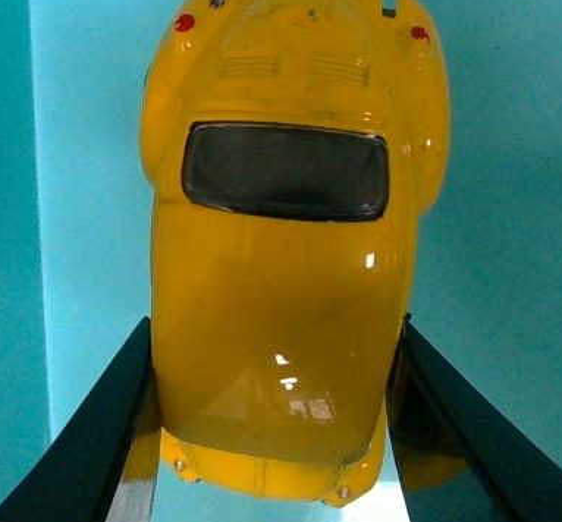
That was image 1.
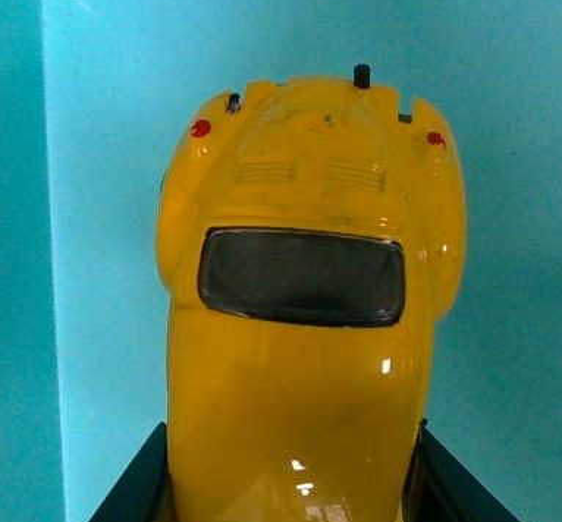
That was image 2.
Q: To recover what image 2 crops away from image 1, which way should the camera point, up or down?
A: down
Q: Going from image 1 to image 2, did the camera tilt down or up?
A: up
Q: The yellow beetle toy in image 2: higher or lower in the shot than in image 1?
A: lower
